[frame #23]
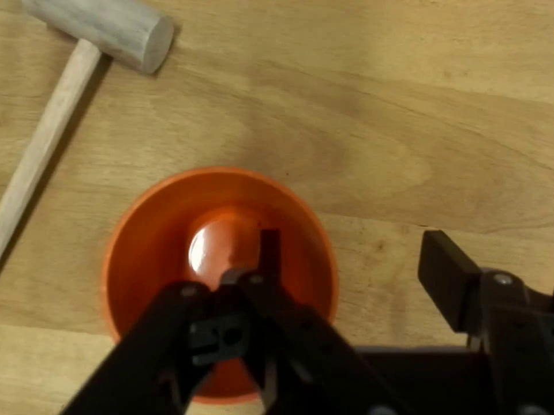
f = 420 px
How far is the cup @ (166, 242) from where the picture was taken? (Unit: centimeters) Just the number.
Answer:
18.7
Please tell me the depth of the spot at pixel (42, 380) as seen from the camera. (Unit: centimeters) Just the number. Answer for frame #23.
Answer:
21.5
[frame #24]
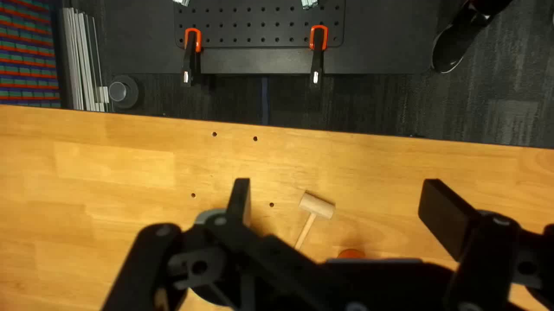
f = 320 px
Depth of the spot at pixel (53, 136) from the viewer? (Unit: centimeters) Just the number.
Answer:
67.1
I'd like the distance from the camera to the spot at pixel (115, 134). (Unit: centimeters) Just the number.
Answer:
64.7
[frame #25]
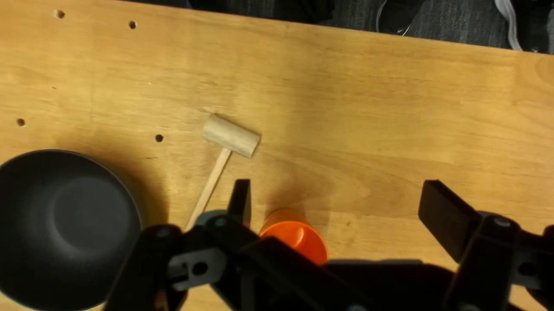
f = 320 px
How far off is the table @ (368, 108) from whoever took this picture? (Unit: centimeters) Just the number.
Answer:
37.9
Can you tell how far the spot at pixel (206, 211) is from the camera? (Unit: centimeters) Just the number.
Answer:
38.3
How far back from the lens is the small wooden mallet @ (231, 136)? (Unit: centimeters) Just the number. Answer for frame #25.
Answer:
35.1
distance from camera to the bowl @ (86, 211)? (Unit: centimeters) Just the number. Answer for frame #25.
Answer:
37.6
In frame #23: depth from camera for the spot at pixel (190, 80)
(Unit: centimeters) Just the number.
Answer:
22.1
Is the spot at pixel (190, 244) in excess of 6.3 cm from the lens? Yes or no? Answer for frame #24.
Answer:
Yes.
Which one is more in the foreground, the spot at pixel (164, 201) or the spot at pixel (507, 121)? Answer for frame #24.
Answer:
spot at pixel (164, 201)
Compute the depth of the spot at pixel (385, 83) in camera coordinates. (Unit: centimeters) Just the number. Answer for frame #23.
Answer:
22.7
